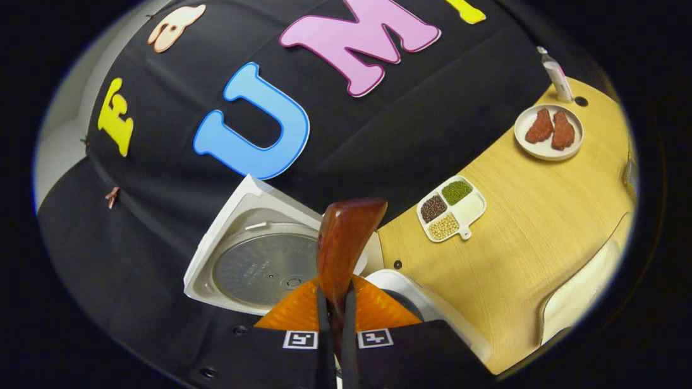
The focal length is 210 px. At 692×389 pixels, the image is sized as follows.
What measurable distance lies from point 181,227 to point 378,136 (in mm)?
705

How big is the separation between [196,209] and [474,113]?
3.047 feet

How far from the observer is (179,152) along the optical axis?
0.441 meters

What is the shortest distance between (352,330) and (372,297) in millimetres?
36

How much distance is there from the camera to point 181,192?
478mm

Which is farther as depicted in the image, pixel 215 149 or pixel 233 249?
pixel 215 149

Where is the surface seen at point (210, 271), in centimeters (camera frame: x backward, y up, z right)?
(-18.7, -10.8, -16.0)

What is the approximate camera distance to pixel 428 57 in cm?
38.7

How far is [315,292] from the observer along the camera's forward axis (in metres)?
0.114

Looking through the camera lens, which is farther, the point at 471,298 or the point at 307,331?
the point at 471,298

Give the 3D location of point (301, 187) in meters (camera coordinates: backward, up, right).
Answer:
(-0.581, 0.024, -0.129)

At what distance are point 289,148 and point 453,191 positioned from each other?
0.450 m

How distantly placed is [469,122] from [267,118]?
1.920 feet

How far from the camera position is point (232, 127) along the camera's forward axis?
46.0cm

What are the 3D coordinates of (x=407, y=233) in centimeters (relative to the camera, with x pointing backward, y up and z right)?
(-52.0, -12.1, 16.6)

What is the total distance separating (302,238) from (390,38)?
1.800ft

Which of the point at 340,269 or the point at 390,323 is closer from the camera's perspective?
the point at 390,323

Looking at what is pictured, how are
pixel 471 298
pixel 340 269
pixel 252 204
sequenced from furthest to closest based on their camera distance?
pixel 471 298
pixel 252 204
pixel 340 269

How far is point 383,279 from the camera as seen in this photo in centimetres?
27.2

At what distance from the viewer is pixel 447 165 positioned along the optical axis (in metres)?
0.583

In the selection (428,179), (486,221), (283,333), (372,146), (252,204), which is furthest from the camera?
(428,179)

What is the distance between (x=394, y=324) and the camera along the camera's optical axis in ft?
0.257

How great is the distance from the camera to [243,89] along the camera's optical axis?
40.8cm
